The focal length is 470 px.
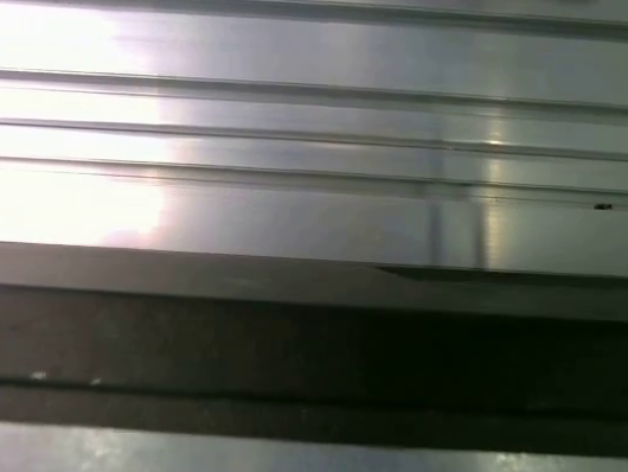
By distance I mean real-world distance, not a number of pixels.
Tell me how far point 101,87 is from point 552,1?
21.6 cm

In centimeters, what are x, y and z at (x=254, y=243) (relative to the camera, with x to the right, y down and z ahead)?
(-2.8, 0.4, 22.4)

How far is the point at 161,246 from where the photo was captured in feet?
0.735

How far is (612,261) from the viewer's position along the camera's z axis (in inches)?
8.68

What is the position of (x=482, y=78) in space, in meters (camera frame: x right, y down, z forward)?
(0.079, -0.073, 0.216)

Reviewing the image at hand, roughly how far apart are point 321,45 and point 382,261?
4.11 inches

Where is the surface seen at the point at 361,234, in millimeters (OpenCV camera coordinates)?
(23, -1, 223)

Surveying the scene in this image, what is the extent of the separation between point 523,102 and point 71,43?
21.4 centimetres

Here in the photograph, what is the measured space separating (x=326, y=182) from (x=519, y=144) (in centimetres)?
9.4

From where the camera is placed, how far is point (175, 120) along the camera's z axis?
22.2 cm

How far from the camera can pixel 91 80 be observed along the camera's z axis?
8.73 inches

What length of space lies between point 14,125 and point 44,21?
0.166 ft

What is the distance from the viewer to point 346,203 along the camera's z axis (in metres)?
0.224

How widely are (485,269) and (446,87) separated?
88mm

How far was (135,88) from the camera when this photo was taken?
0.728 feet

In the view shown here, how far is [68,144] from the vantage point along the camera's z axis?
0.738 ft

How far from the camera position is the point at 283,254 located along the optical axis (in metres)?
0.223

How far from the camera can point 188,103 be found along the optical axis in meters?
0.222
